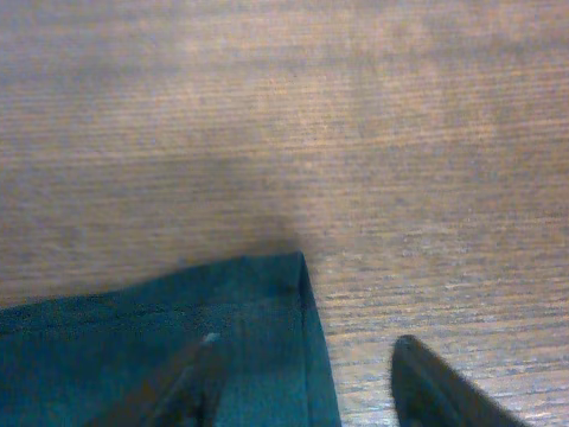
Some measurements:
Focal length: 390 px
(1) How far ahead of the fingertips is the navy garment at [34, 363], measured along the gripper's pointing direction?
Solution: About 0.9 in
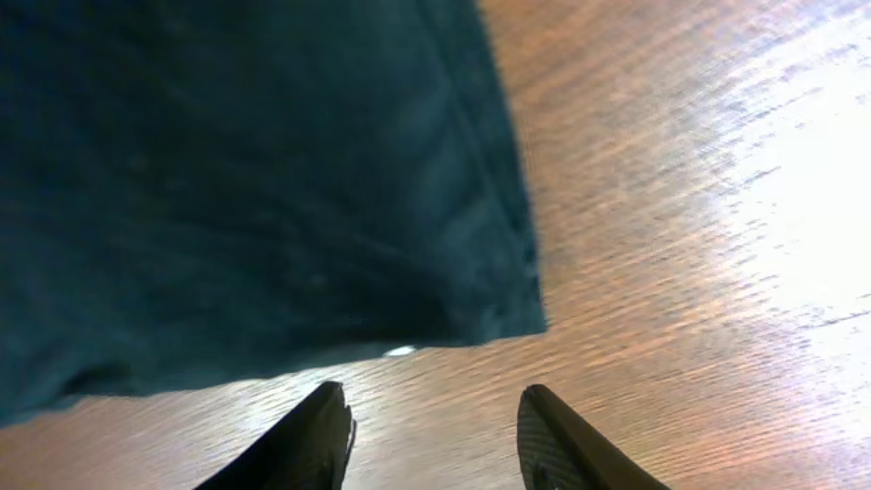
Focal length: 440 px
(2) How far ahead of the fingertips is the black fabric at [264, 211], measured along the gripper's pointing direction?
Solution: About 1.7 in
